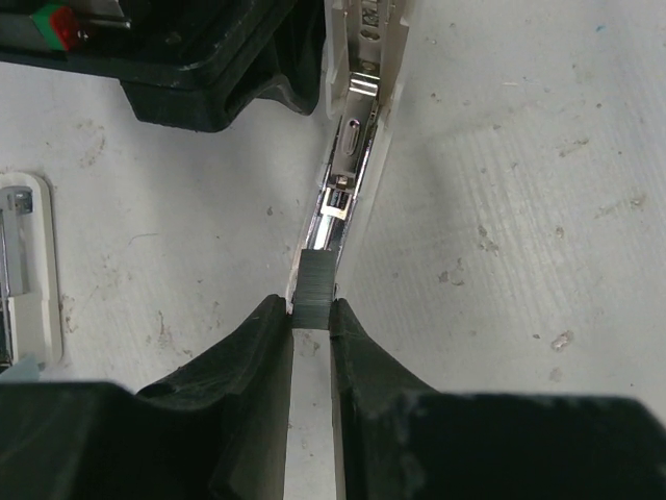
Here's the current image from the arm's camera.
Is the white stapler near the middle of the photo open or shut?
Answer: The stapler is open, with its metal staple channel exposed.
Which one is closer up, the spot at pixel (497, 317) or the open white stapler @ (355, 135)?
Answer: open white stapler @ (355, 135)
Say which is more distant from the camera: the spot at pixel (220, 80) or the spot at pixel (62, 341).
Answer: spot at pixel (62, 341)
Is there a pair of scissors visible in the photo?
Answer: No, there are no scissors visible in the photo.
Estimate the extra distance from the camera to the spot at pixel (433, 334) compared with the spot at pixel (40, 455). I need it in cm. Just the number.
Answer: 19.1
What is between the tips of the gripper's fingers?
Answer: A small grey strip that looks like a stick of staples is between the fingertips.
